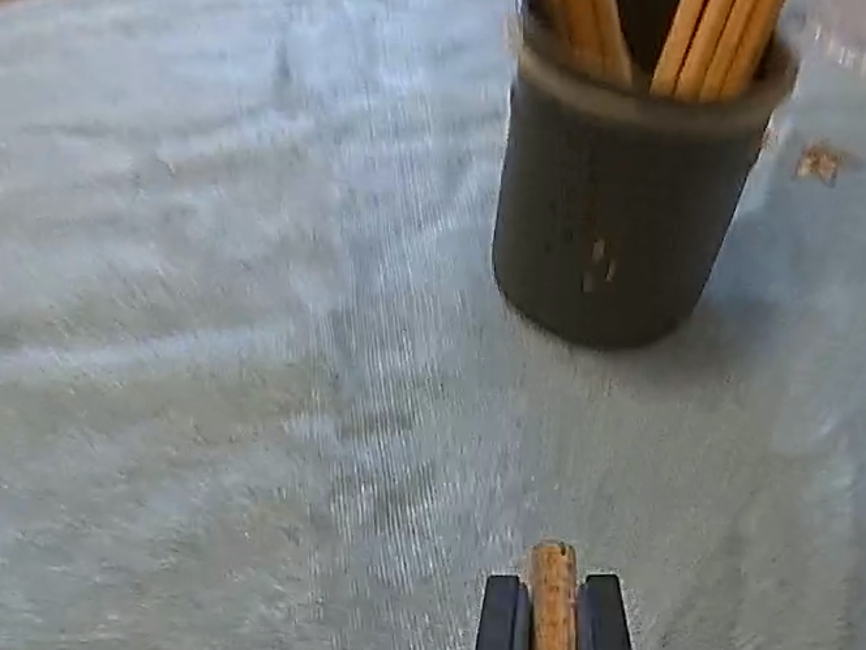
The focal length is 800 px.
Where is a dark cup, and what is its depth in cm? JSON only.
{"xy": [620, 184], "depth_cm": 20.9}
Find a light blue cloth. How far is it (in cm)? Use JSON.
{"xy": [119, 420], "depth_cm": 21.9}
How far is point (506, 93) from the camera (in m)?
0.351
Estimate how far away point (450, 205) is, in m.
0.297
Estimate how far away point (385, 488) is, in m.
0.219
